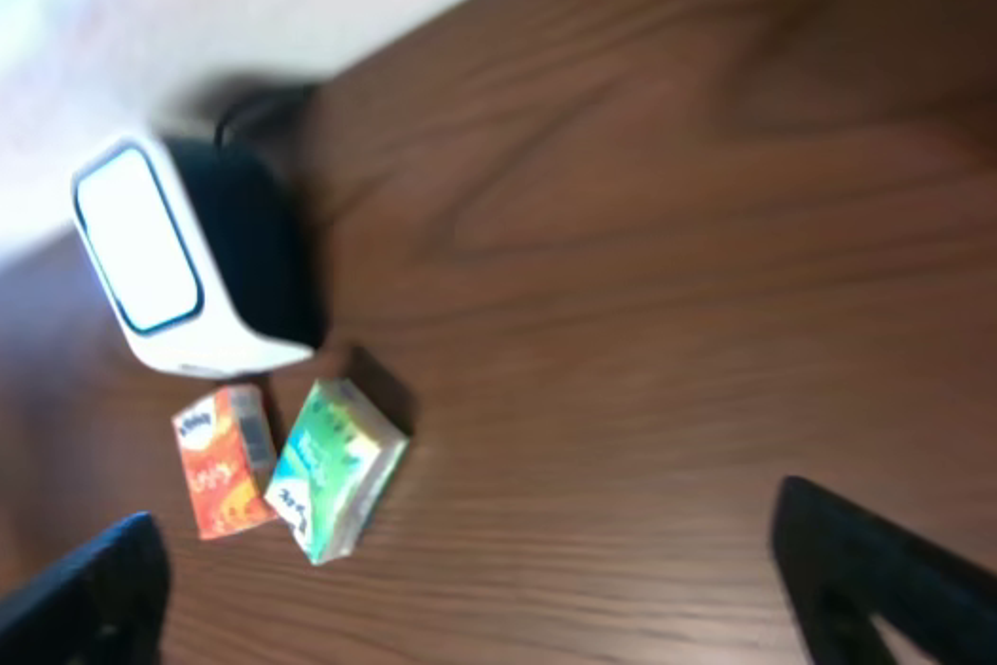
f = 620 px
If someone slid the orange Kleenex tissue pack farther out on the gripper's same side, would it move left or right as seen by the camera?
left
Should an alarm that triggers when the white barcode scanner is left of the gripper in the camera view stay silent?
no
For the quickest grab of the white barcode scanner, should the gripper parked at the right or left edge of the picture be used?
left
